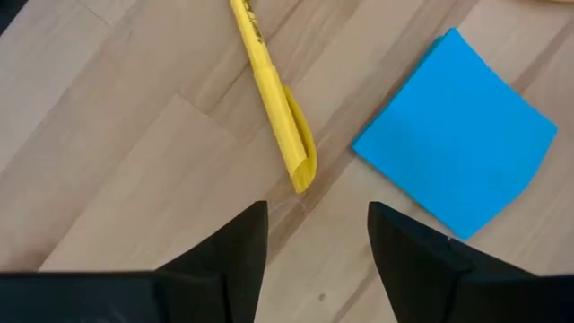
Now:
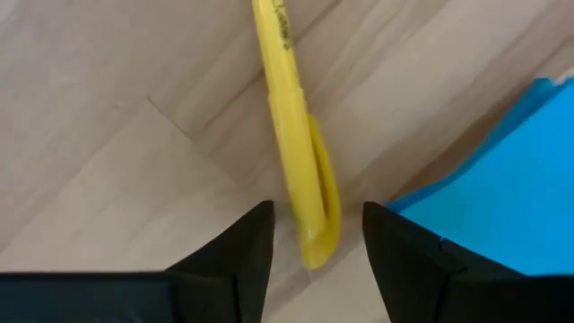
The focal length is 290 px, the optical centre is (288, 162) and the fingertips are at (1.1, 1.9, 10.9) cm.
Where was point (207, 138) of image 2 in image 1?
[217, 112]
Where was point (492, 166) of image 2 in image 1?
[412, 96]
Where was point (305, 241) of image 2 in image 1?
[292, 172]
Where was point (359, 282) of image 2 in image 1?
[343, 210]
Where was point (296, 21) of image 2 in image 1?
[266, 29]
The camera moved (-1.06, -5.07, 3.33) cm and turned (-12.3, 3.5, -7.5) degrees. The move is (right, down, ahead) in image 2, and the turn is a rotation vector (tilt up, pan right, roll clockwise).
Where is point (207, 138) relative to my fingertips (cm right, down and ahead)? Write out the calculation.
Match in image 1: (217, 112)
Lens distortion: small
With the camera's turn undone = (217, 112) rotated by (12.3, -3.5, 7.5) degrees = (204, 32)
Parallax in y = 32 - 138 = -106 px
Pixels from centre = 32 - 162 = -130 px
Depth = (focal length * move down - pixels from centre * move ahead) / parallax = (290 * (-5.07) - (-130) * 3.33) / (-106) = (-1470.3 - (-432.9)) / (-106) = -1037.4 / (-106) = 9.8 cm
Right of the camera = (x - centre x) * depth / focal length = (207 - 288) * 9.8 / 290 = -2.7 cm
Down from the camera = (y - centre y) * depth / focal length = (138 - 162) * 9.8 / 290 = -0.8 cm
From the fingertips = (right, down, depth) - fingertips = (-2.7, -0.8, 9.8) - (1.1, 1.9, 10.9) = (-3.8, -2.7, -1.1) cm
Would the fingertips close on that exact spot? no
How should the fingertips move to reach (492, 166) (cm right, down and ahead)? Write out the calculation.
Match in image 1: (412, 96)
Lens distortion: small
With the camera's turn undone = (412, 96) rotated by (12.3, -3.5, 7.5) degrees = (411, 46)
Parallax in y = 46 - 166 = -120 px
Pixels from centre = 46 - 162 = -116 px
Depth = (focal length * move down - pixels from centre * move ahead) / parallax = (290 * (-5.07) - (-116) * 3.33) / (-120) = (-1470.3 - (-386.28)) / (-120) = -1084.02 / (-120) = 9.0 cm
Right of the camera = (x - centre x) * depth / focal length = (492 - 288) * 9.0 / 290 = 6.3 cm
Down from the camera = (y - centre y) * depth / focal length = (166 - 162) * 9.0 / 290 = 0.1 cm
From the fingertips = (right, down, depth) - fingertips = (6.3, 0.1, 9.0) - (1.1, 1.9, 10.9) = (5.2, -1.8, -1.9) cm
Would the fingertips close on that exact spot? no
